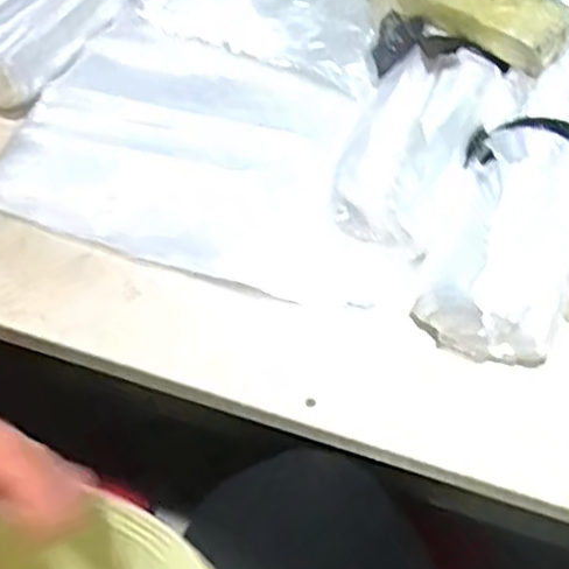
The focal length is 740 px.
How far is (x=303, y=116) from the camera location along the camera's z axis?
569 mm

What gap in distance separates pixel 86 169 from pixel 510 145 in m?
0.307

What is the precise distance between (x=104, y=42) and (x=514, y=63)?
1.105 feet

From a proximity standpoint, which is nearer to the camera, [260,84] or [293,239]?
[293,239]

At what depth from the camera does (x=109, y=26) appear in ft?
2.072

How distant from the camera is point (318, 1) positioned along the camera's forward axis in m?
0.595

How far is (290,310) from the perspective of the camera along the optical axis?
0.504 m

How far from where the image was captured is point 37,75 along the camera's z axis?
0.595 metres

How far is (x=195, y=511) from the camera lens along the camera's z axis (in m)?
0.434

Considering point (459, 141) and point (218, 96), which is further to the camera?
point (218, 96)

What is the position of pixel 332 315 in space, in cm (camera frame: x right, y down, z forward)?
(3.3, 2.1, 50.1)

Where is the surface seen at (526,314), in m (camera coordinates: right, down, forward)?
(0.147, 0.018, 0.446)

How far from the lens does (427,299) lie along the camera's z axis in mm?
471

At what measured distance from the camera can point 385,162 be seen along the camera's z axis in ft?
1.612

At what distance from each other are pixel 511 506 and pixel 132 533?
25.0 cm

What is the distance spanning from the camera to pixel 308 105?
1.858 ft

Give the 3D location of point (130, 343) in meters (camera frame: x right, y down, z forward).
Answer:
(-0.105, 0.040, 0.509)

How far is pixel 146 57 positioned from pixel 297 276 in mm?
237

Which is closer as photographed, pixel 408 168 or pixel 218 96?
pixel 408 168

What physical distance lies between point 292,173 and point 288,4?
15.3 cm

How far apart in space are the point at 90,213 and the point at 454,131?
268mm
